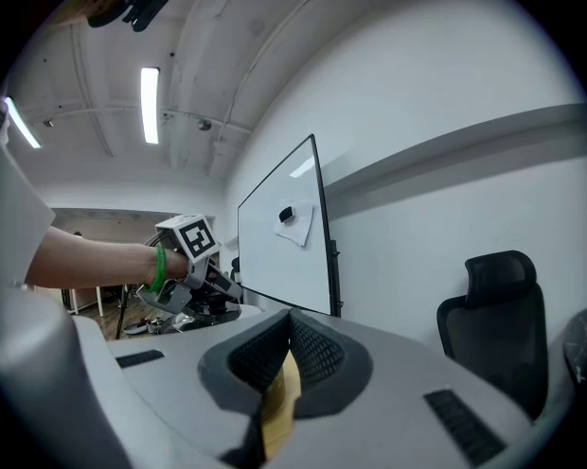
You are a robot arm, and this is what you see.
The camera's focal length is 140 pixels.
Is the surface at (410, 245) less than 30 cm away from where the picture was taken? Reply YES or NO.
NO.

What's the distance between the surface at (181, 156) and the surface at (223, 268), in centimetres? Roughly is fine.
248 cm.

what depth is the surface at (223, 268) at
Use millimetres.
2788 mm.

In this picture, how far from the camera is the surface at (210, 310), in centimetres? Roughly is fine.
24 cm.

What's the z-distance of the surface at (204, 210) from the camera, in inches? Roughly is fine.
107 in.

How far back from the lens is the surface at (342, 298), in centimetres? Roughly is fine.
81 cm.

